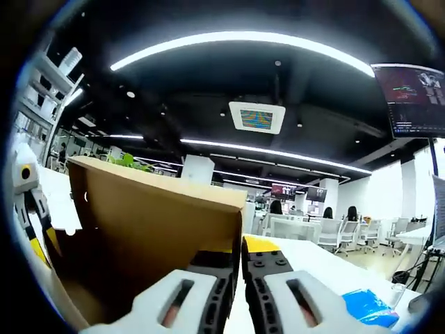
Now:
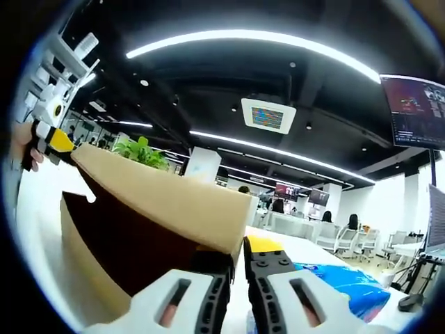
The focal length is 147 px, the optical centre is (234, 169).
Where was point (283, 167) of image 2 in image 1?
[277, 167]
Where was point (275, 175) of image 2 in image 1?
[270, 175]
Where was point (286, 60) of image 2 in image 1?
[271, 59]
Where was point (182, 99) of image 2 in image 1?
[170, 108]
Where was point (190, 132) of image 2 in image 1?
[181, 141]
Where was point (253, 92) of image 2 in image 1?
[240, 94]
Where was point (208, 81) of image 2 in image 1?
[195, 87]
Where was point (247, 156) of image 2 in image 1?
[240, 160]
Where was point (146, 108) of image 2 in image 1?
[135, 120]
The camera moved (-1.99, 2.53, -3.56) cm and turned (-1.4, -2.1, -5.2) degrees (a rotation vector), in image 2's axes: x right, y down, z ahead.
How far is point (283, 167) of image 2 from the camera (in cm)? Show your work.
In image 1: (277, 167)
Lens distortion: small
Corrected for the turn = (277, 167) rotated by (1.4, 2.1, 5.2) degrees = (283, 168)
Shift in y = 168 - 167 = 1 px, too small to triangulate
Depth by eye ~ 469.7 cm
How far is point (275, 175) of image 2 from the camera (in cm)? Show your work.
In image 1: (270, 175)
Lens distortion: small
Corrected for the turn = (270, 175) rotated by (1.4, 2.1, 5.2) degrees = (275, 175)
Shift in x = 275 - 275 = 0 px, too small to triangulate
Depth by eye ~ 488.1 cm
